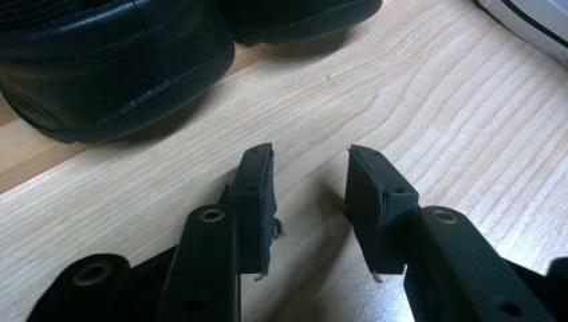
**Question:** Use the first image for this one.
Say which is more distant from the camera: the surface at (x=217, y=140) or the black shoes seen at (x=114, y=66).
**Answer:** the surface at (x=217, y=140)

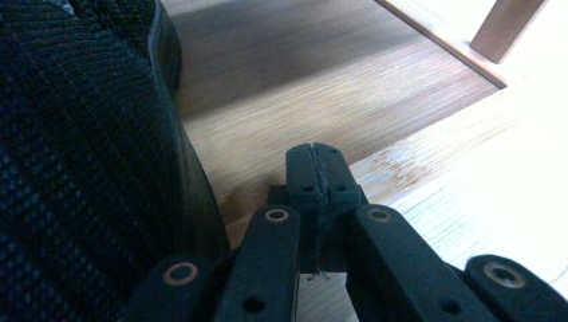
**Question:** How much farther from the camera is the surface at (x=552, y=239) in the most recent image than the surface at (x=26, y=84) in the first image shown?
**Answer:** 0.03m

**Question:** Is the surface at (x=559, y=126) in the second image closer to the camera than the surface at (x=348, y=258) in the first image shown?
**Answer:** no

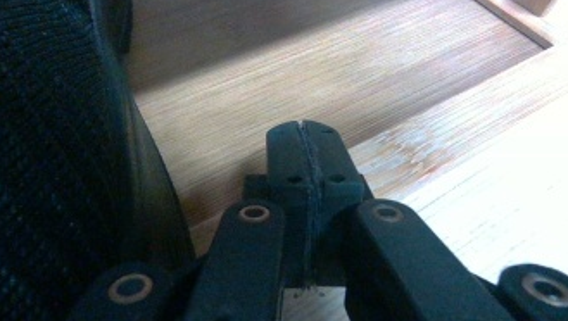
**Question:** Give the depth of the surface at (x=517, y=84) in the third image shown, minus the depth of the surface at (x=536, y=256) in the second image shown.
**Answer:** 0.04m

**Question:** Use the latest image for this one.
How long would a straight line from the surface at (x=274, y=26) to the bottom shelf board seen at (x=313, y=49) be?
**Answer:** around 0.02m

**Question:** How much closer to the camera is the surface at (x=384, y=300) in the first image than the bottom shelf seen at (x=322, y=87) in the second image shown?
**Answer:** 0.06m

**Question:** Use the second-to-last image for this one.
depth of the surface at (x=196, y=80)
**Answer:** around 0.15m

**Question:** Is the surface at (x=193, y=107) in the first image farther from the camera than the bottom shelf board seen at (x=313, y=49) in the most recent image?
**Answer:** no

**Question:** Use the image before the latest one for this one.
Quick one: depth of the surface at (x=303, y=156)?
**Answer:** around 0.09m

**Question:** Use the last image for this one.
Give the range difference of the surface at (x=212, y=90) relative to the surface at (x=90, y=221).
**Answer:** around 0.06m

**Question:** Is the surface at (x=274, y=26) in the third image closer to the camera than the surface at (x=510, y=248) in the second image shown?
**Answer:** no

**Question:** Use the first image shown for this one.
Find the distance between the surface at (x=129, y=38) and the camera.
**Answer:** around 0.08m

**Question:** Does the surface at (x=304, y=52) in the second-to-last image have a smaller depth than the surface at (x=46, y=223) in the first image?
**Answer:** no

